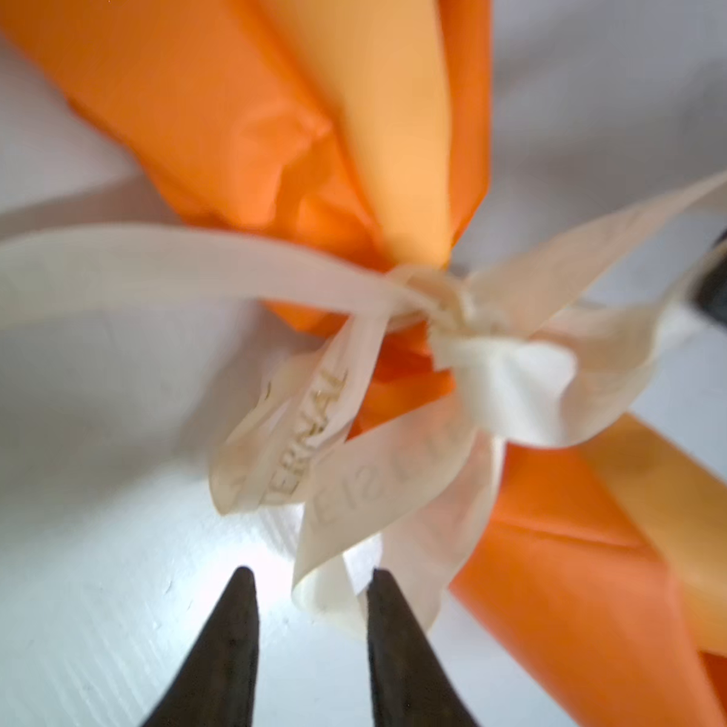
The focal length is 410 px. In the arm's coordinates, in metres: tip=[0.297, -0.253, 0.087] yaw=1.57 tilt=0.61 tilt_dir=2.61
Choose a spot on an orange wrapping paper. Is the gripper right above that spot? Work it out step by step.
Orange wrapping paper: at (228, 89)
Where the gripper would land: (251, 513)
Error right in the picture ≈ -0.017 m
Error up in the picture ≈ 0.121 m
Picture right, in the arm's axes = (cos(yaw), sin(yaw)) = (cos(1.57), sin(1.57)) = (0.001, 1.000)
Picture up, in the arm's axes = (-sin(yaw), cos(yaw)) = (-1.000, 0.001)
Move = error right × picture right + error up × picture up = -0.017 × (0.001, 1.000) + 0.121 × (-1.000, 0.001) = (-0.121, -0.017) m
Goal = tip + move = (0.297, -0.253) + (-0.121, -0.017) = (0.176, -0.270) m
Distance to move = √((-0.121)² + (-0.017)²) = 0.122 m
Lined up (within 0.02 m)? 0.122 ≥ 0.02, so no
